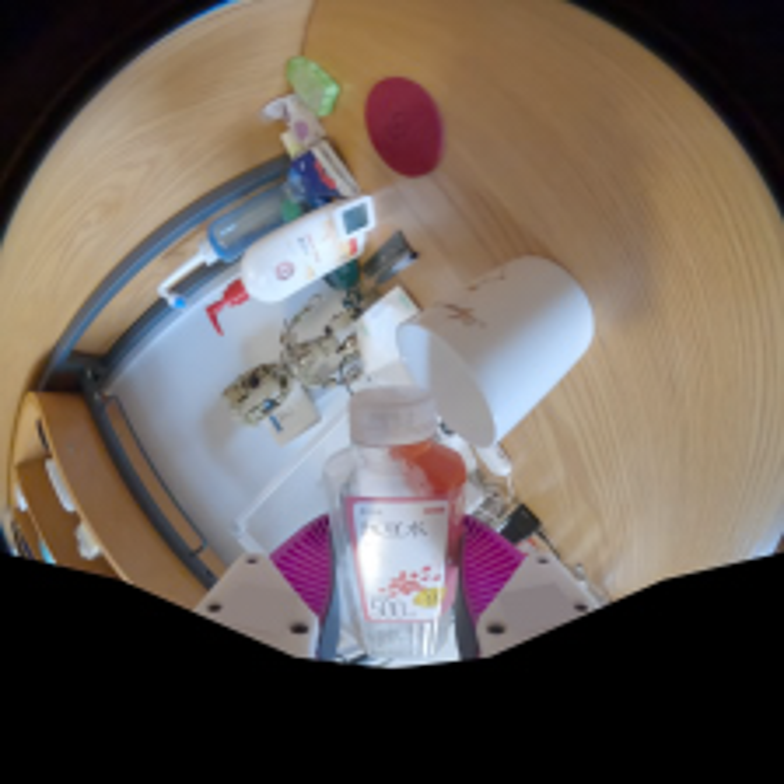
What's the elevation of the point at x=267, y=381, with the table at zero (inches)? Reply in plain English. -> Measured up from the table, the point at x=267, y=381 is at 7.1 inches.
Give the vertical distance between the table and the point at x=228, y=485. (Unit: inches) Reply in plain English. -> Relative to the table, the height of the point at x=228, y=485 is 14.8 inches.
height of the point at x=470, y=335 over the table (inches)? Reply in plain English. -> The point at x=470, y=335 is 3.1 inches above the table.
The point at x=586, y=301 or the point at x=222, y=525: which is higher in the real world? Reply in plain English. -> The one that's higher is the point at x=222, y=525.
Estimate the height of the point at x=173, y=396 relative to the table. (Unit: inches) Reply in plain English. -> Relative to the table, the height of the point at x=173, y=396 is 14.6 inches.
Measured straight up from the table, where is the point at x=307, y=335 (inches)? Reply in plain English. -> Measured up from the table, the point at x=307, y=335 is at 4.2 inches.
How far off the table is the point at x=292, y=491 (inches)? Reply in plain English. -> Measured up from the table, the point at x=292, y=491 is at 11.0 inches.
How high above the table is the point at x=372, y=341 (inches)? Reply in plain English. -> The point at x=372, y=341 is 2.5 inches above the table.
